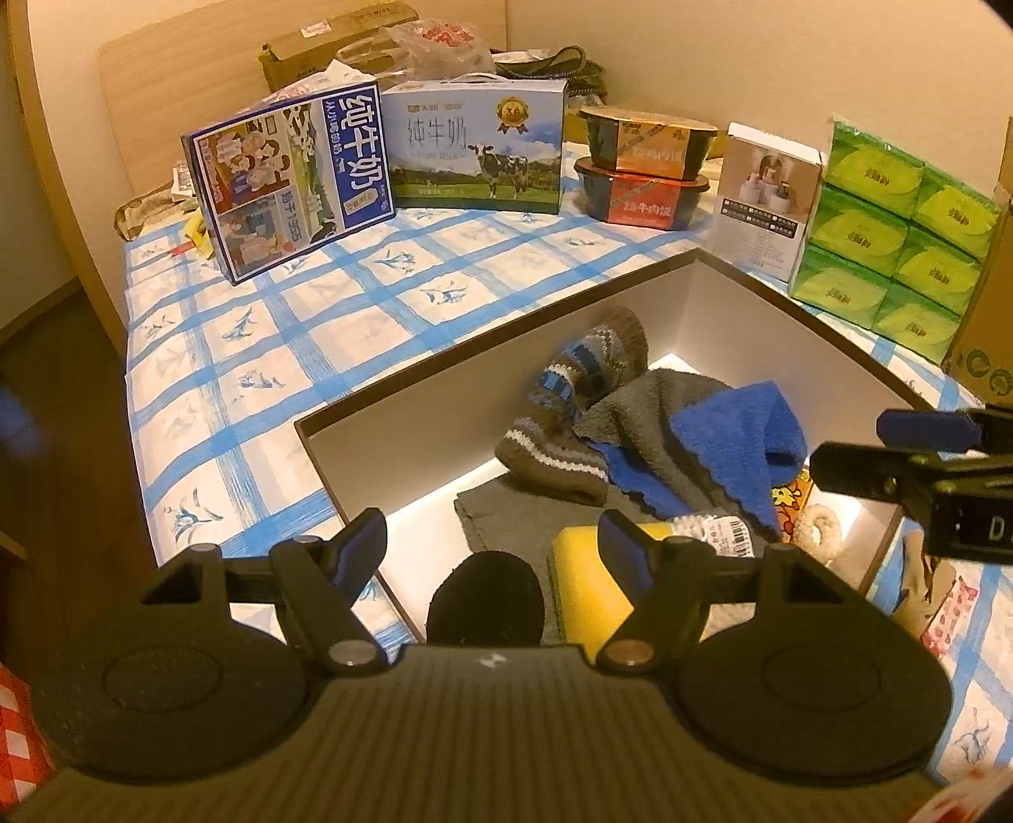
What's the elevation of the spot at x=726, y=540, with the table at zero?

approx. 42 mm

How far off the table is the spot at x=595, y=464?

approx. 28 mm

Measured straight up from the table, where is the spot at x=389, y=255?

approx. 0 mm

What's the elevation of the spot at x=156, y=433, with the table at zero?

approx. 0 mm

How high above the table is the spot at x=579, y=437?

approx. 31 mm

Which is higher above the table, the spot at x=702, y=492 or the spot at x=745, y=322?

the spot at x=745, y=322

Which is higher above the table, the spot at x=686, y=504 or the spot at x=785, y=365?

the spot at x=785, y=365

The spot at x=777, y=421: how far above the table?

approx. 36 mm

